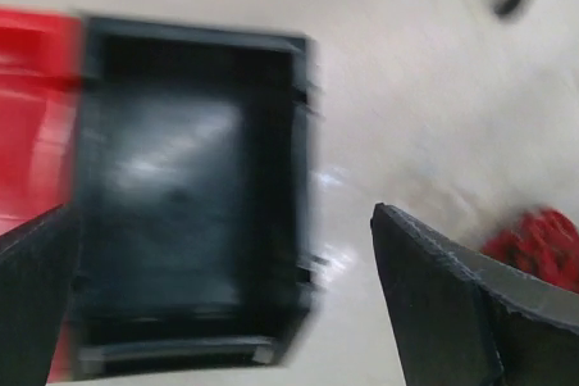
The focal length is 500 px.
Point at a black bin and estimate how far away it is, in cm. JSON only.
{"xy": [191, 149], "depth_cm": 30.8}
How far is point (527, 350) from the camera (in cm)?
6.7
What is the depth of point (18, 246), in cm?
10.6
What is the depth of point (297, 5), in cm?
34.1
